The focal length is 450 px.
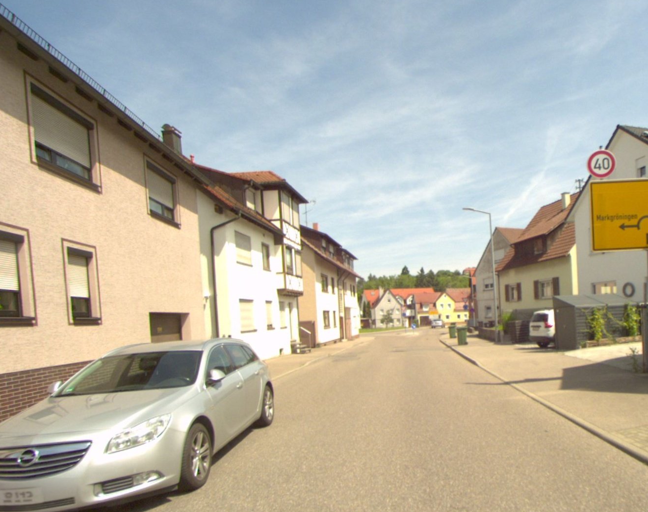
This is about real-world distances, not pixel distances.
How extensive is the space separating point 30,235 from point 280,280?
15728mm

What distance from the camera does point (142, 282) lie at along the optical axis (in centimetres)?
1219

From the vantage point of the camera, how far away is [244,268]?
20620 millimetres

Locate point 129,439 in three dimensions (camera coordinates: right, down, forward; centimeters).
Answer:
(-165, 162, 416)

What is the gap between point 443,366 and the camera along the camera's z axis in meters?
15.4

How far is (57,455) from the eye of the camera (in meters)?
3.88

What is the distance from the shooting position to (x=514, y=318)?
23.7 metres

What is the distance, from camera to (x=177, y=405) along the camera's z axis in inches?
192

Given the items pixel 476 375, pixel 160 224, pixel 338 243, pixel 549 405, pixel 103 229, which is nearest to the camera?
pixel 549 405

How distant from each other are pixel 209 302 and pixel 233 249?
2.37m

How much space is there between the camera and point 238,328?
19.1 meters

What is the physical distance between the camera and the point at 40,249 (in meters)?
9.07

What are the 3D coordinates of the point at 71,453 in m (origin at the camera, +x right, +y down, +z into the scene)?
(-1.97, 1.61, 3.90)

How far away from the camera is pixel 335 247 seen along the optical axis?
129 ft

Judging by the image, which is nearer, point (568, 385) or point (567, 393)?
point (567, 393)

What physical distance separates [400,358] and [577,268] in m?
14.0

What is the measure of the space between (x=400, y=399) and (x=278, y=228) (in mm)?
16602

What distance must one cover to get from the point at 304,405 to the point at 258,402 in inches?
112

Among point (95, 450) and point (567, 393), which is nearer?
point (95, 450)

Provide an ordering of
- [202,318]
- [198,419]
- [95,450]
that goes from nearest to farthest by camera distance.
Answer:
[95,450] → [198,419] → [202,318]

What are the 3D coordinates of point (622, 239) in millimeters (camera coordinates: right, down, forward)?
(6234, -425, 8463)

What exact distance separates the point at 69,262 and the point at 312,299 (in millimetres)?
22882
